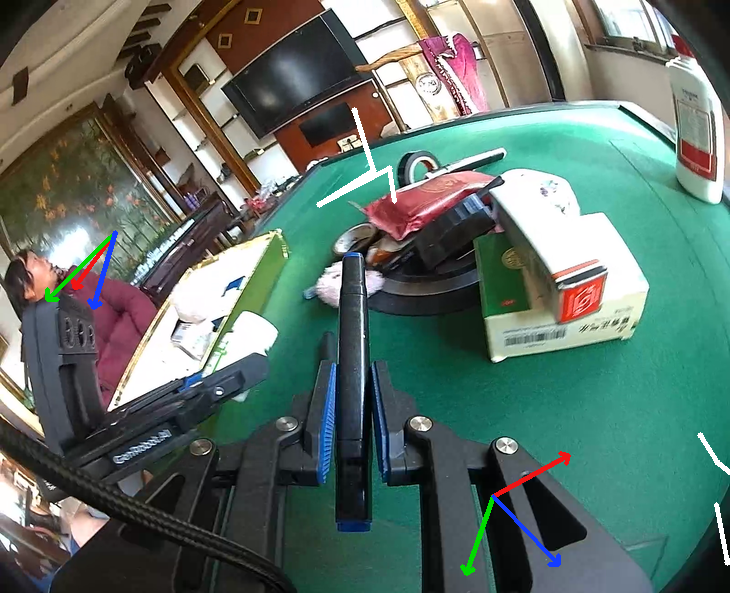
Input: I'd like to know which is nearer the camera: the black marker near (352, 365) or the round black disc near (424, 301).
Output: Comparing the black marker near (352, 365) with the round black disc near (424, 301), the nearer to the camera is the black marker.
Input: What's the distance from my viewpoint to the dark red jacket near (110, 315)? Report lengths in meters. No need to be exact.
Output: From the viewpoint of this photo, the dark red jacket near (110, 315) is 0.61 meters away.
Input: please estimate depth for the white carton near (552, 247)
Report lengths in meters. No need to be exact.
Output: The white carton near (552, 247) appears at a camera distance of 0.10 meters.
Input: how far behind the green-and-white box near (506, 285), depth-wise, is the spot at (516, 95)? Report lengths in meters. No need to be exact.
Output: Compared with the green-and-white box near (506, 285), the spot at (516, 95) is farther from the lens by 1.14 meters.
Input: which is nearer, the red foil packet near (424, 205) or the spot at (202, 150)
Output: Of the red foil packet near (424, 205) and the spot at (202, 150), the one in front from the camera's view is the red foil packet near (424, 205).
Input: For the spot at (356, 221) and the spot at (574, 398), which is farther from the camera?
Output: Between the spot at (356, 221) and the spot at (574, 398), the object deeper in the scene is the spot at (356, 221).
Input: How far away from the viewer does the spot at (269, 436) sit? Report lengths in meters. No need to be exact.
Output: From the viewpoint of this photo, the spot at (269, 436) is 0.07 meters away.
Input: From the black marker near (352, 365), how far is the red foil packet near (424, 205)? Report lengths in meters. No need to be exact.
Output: Between the black marker near (352, 365) and the red foil packet near (424, 205), the distance is 0.16 meters.
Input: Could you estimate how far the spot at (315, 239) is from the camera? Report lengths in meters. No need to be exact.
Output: The distance from the camera to the spot at (315, 239) is 0.39 meters.
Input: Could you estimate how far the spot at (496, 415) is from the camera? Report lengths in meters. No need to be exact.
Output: From the lens, the spot at (496, 415) is about 0.13 meters away.
